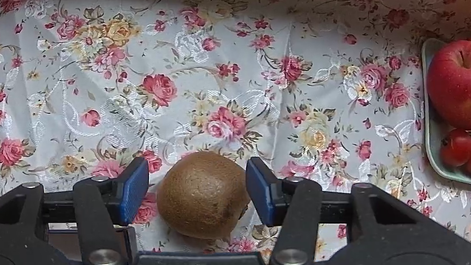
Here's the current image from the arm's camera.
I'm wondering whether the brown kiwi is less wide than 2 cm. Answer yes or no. no
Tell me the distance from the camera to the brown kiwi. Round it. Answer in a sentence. The distance from the camera to the brown kiwi is 16 cm.
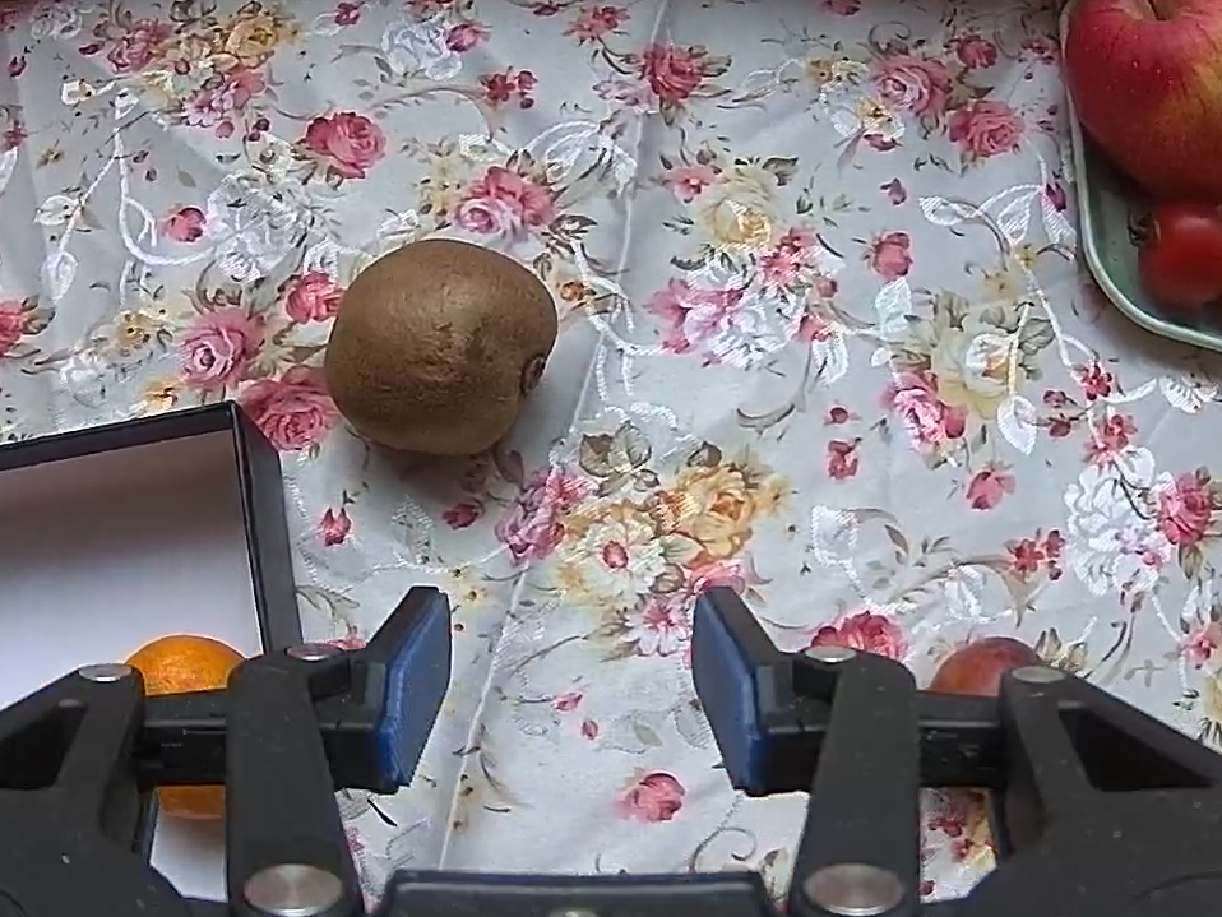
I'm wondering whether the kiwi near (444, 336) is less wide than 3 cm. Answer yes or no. no
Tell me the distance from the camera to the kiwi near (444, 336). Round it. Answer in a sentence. The distance from the camera to the kiwi near (444, 336) is 21 cm.
